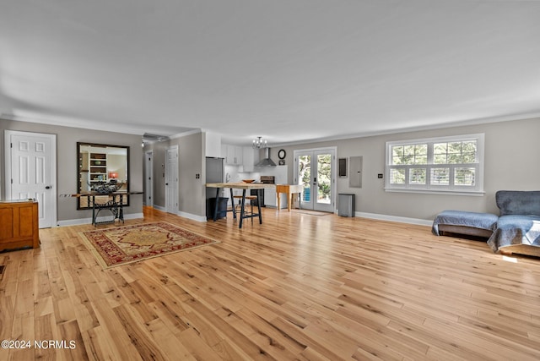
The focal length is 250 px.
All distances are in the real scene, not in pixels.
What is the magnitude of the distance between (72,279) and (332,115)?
4563mm

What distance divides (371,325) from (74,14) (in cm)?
319

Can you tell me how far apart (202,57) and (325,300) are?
8.54 ft

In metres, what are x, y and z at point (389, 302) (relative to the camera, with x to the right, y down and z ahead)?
(1.11, 1.12, 2.28)

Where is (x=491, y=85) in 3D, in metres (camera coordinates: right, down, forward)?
(2.82, -1.20, 3.13)

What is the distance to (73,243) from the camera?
405 centimetres

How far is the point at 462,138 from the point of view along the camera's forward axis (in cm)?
527

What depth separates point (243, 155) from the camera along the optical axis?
952cm

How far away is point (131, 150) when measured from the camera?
6363mm

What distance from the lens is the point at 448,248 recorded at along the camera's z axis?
4.04 meters

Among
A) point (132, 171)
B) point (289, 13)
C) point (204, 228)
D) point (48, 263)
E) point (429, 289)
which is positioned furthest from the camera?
point (132, 171)

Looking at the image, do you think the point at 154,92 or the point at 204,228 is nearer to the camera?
the point at 154,92

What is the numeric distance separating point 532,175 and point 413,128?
2.26 m

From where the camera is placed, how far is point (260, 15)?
1.78m

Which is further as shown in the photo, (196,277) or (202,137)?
(202,137)

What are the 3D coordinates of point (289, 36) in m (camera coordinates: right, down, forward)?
(0.17, -1.19, 2.05)

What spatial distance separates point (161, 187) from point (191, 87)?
556 cm

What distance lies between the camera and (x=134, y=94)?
3500 millimetres

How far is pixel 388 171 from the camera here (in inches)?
251

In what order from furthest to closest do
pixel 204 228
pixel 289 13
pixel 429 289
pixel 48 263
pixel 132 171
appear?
pixel 132 171, pixel 204 228, pixel 48 263, pixel 429 289, pixel 289 13

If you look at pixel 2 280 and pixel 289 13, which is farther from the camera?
pixel 2 280

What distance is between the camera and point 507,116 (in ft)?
15.4

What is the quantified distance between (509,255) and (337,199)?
4.04 m
